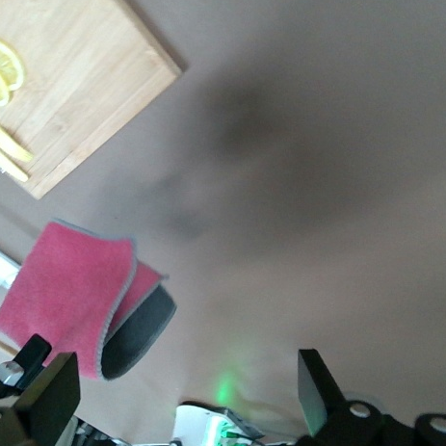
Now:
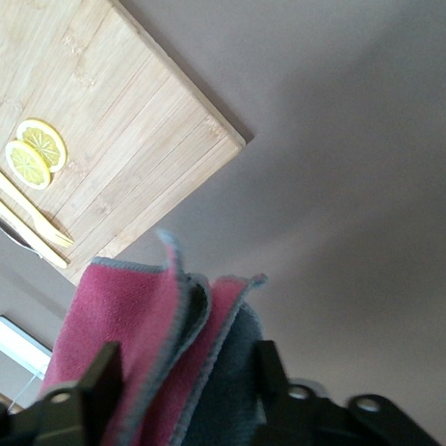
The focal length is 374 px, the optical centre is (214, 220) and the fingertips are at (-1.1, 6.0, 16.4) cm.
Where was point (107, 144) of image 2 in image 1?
[62, 67]
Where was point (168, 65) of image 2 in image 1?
out of view
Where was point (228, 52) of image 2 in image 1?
out of view
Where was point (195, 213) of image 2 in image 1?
[140, 133]
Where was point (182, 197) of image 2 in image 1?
[128, 119]
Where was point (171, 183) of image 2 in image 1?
[119, 105]
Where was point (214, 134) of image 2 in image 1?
[154, 63]
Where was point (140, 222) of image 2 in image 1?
[92, 139]
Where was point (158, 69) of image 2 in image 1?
[105, 0]
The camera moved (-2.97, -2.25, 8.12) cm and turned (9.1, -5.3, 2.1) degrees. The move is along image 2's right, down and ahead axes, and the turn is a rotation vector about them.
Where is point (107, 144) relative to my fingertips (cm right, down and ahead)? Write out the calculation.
In image 1: (62, 67)
Lens distortion: small
Corrected for the turn = (62, 67) rotated by (-9.1, 5.3, -2.1) degrees = (103, 141)
Disparity in x = 103 - 107 = -4 px, too small to triangulate
Depth by eye ≈ 36.1 cm
Right of the camera = (x - centre x) × depth / focal length = (107 - 214) × 36.1 / 374 = -10.3 cm
Down from the camera = (y - centre y) × depth / focal length = (144 - 220) × 36.1 / 374 = -7.3 cm
Offset = (right, down, depth) - fingertips = (-10.3, -7.3, 36.1) - (-1.1, 6.0, 16.4) = (-9.2, -13.3, 19.7) cm
Is that point where the fingertips would close? no
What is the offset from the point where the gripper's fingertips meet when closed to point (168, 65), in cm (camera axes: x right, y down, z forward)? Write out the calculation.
In image 1: out of view, so can't triangulate
Depth by eye ≈ 30.1 cm
Right of the camera = (x - centre x) × depth / focal length = (168 - 214) × 30.1 / 374 = -3.7 cm
Down from the camera = (y - centre y) × depth / focal length = (65 - 220) × 30.1 / 374 = -12.5 cm
Offset = (right, down, depth) - fingertips = (-3.7, -12.5, 30.1) - (-1.1, 6.0, 16.4) = (-2.6, -18.5, 13.7) cm
Is that point where the fingertips would close? no
